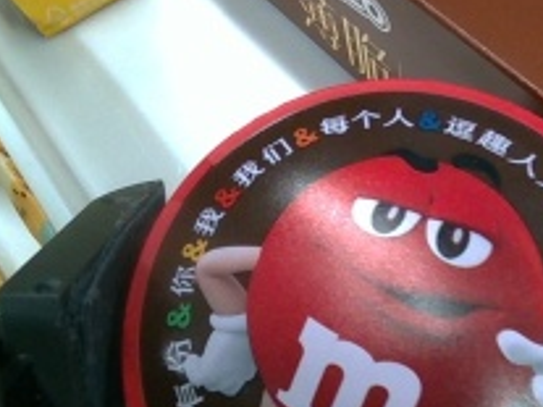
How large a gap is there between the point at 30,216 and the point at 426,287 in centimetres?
10.4

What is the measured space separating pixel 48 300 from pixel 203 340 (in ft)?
0.059

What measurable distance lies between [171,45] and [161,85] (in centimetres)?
1.5

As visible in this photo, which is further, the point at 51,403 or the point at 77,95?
the point at 77,95

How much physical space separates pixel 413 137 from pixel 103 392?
0.164 ft

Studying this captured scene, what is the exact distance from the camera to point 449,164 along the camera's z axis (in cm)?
6.4

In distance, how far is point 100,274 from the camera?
0.244ft

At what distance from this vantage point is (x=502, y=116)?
65 millimetres

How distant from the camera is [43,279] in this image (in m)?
0.070

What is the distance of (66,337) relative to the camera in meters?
0.068

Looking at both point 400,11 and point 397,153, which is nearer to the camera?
point 397,153

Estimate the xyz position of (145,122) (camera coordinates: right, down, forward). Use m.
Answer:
(-0.037, -0.024, 0.175)

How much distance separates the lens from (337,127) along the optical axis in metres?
0.069

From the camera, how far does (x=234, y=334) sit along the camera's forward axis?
2.45 inches

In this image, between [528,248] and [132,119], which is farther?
[132,119]

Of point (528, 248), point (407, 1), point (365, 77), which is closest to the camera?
point (528, 248)

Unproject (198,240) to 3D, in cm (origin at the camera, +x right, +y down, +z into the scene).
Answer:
(-0.8, 0.4, 6.7)

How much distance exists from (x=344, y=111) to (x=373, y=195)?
0.039ft

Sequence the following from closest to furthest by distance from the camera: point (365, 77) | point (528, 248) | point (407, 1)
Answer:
point (528, 248) < point (407, 1) < point (365, 77)

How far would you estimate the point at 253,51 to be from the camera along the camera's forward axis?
17.8 cm

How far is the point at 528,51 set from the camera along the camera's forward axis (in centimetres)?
9.7

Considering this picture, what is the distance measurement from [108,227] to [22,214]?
66 mm

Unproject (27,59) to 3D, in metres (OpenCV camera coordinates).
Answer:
(-0.078, -0.047, 0.195)
